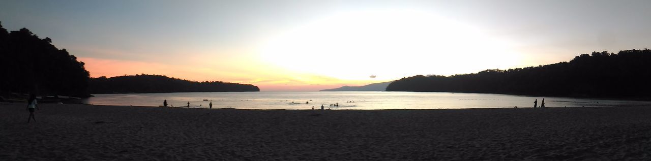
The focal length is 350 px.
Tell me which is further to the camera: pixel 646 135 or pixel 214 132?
pixel 214 132

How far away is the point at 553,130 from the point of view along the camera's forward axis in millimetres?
13750

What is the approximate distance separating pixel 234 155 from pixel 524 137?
31.9 feet

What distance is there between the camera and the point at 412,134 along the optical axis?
1424 cm

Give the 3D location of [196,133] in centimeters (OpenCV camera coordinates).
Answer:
(-518, 215, 1409)

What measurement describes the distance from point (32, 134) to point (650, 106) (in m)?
48.3

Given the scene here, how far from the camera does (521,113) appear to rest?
2462cm

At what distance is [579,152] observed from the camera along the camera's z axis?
30.2 ft

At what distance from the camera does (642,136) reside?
10352mm

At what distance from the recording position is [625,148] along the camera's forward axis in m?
9.21

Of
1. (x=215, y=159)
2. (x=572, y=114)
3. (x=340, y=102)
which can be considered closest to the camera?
(x=215, y=159)

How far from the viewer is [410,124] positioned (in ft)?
57.7

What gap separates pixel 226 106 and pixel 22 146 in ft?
173

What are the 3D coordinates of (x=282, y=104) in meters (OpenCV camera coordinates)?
(-8.55, 4.86, 69.81)

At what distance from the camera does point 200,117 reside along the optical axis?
66.9 ft

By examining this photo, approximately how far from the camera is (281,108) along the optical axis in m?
55.4

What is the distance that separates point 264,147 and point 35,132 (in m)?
8.64

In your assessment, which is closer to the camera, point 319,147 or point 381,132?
point 319,147

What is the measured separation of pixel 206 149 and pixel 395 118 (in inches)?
499

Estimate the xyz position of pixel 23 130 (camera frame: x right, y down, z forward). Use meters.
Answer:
(-11.40, 1.88, 13.22)

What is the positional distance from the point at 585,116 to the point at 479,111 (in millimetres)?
6178

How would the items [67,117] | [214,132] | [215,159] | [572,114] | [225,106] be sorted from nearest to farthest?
[215,159] → [214,132] → [67,117] → [572,114] → [225,106]

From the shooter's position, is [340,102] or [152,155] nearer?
[152,155]
